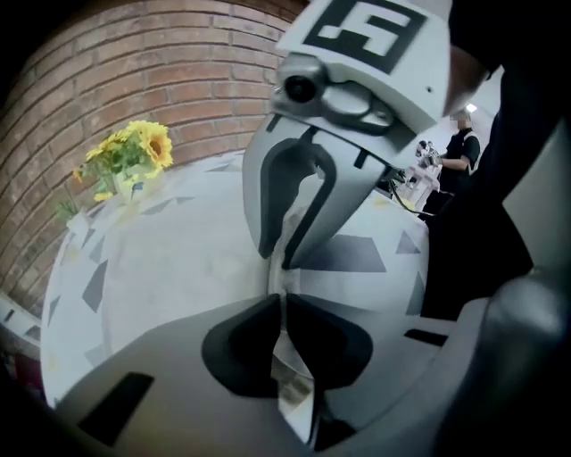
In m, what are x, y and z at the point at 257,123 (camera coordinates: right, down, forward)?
(-0.094, -0.390, 0.416)

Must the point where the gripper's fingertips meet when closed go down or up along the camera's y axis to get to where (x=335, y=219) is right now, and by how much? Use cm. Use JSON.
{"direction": "up", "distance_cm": 6.1}

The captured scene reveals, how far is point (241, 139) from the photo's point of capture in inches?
16.57

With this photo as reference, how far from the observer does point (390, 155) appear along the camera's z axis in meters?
0.075

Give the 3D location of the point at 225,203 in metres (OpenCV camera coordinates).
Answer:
(-0.099, -0.043, 0.218)

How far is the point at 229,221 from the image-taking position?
0.189 m

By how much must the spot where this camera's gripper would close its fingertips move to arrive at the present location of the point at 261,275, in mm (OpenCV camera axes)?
(-30, -5, 26)

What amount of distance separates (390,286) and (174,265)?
0.861 feet

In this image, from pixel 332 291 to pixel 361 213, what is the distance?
0.167m

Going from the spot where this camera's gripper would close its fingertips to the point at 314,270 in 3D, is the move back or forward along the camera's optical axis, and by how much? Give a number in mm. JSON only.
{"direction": "forward", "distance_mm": 36}

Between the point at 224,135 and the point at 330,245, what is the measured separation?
0.467m

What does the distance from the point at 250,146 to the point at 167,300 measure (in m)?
0.174

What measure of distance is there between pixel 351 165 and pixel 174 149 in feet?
1.516

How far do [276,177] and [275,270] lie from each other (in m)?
0.089

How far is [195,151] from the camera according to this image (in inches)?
13.54

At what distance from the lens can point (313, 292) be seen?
0.419 ft

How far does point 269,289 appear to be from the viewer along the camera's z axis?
12.1cm

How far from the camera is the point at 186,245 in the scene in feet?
0.504

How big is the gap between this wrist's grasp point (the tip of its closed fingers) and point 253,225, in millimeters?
67

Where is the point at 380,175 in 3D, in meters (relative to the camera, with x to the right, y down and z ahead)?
(0.073, -0.040, 0.083)

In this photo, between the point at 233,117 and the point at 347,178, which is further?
the point at 233,117

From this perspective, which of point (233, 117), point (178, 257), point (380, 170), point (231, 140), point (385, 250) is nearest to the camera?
point (380, 170)

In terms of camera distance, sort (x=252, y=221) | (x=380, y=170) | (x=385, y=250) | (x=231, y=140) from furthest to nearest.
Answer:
(x=231, y=140)
(x=385, y=250)
(x=252, y=221)
(x=380, y=170)

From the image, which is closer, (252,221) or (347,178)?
(347,178)

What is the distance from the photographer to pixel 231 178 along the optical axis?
0.290 meters

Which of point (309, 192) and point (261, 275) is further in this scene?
point (309, 192)

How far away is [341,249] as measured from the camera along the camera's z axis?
0.556 ft
